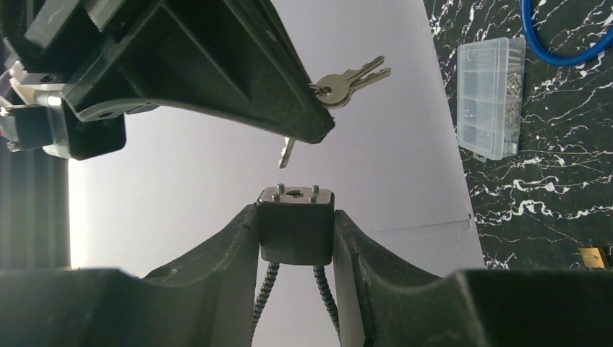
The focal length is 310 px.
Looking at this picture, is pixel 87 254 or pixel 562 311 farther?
pixel 87 254

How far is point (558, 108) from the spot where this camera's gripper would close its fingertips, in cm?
48.9

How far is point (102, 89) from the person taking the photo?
0.456 ft

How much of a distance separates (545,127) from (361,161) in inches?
15.07

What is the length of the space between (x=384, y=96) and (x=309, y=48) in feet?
0.778

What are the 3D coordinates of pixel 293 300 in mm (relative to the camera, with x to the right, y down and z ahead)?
(-18, 291, 734)

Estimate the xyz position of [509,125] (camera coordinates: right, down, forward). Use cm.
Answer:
(35.2, -8.6, 52.1)

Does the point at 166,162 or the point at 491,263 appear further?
the point at 166,162

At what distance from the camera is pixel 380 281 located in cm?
6.4

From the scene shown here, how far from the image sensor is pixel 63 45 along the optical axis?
0.414ft

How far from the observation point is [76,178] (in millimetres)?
786

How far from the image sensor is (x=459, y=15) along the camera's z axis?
2.155 ft

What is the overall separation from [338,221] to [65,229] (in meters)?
2.522

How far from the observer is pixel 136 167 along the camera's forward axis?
0.788 metres

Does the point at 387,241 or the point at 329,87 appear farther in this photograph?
the point at 387,241

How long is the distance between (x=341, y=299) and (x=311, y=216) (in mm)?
38

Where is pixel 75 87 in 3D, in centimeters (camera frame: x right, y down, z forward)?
(-10.2, -4.0, 14.0)

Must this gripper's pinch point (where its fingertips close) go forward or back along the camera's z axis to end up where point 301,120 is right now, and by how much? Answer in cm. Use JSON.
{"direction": "back", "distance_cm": 1.9}

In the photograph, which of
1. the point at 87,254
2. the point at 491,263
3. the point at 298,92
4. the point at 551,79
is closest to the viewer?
the point at 298,92

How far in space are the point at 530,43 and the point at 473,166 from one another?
0.955ft

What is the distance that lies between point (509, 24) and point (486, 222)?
39.2cm

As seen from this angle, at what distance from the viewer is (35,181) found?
1895mm

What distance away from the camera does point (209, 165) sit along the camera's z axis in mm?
787

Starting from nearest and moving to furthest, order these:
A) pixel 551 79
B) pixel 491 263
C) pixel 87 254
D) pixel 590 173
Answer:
1. pixel 590 173
2. pixel 551 79
3. pixel 491 263
4. pixel 87 254

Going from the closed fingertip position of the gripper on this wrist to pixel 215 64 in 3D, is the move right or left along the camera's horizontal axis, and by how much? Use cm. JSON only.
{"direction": "left", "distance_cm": 3.3}

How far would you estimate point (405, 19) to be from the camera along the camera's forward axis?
83.7cm

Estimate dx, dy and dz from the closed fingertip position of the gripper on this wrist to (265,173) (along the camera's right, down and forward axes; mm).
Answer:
(-85, -24, 632)
